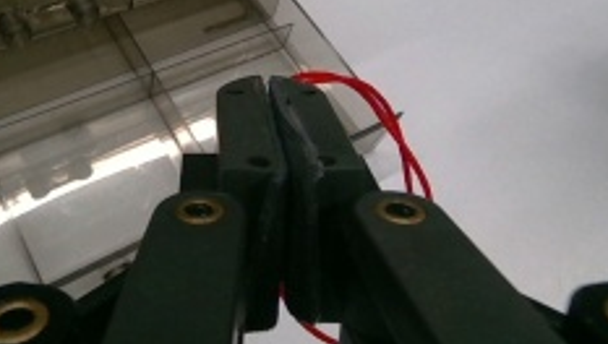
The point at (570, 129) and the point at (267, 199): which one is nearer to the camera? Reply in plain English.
That's the point at (267, 199).
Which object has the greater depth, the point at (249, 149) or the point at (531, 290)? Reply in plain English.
The point at (531, 290) is more distant.
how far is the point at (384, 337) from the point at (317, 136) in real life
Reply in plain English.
Somewhere around 3.2 centimetres.
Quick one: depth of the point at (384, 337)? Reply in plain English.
Roughly 7.6 centimetres.
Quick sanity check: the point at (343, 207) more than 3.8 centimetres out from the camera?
Yep.
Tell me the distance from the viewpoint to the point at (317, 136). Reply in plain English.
Estimated at 9.2 centimetres.
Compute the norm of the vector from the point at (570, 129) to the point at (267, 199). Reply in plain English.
26.2 centimetres or so.
